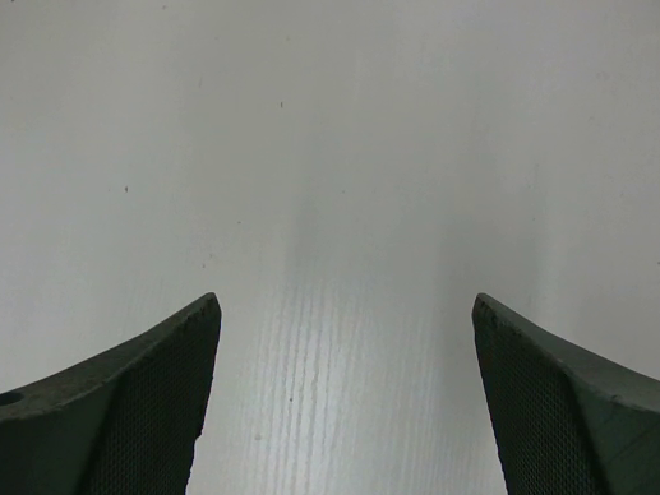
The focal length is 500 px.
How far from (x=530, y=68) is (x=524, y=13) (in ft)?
0.116

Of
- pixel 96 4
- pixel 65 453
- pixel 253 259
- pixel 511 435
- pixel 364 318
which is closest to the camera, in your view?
pixel 65 453

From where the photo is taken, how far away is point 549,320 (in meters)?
0.243

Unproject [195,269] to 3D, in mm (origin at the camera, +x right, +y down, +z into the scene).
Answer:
(-81, 13, 308)

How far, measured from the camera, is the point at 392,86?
0.293 metres

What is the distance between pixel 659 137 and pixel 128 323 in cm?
31.8

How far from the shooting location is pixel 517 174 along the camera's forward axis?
261 mm

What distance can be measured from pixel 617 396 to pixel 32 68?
17.44 inches

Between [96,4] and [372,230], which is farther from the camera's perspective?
[96,4]

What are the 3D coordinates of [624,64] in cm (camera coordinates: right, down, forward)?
(15.7, -9.8, 25.5)

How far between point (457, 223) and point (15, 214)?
30.7 centimetres

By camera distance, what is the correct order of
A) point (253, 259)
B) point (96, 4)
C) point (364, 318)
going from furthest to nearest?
point (96, 4) → point (253, 259) → point (364, 318)

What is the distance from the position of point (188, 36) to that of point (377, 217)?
19.2 centimetres

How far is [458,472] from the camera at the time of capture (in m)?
0.243

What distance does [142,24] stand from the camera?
361mm

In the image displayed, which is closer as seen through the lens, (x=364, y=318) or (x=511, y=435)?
(x=511, y=435)

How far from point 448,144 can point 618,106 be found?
0.294 ft

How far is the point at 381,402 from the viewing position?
260mm

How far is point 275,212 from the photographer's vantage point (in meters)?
0.300

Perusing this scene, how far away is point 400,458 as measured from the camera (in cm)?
25.2

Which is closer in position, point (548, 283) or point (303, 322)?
point (548, 283)

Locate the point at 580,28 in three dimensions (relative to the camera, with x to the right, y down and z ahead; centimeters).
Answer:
(13.8, -12.1, 26.6)

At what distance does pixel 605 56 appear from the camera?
259mm
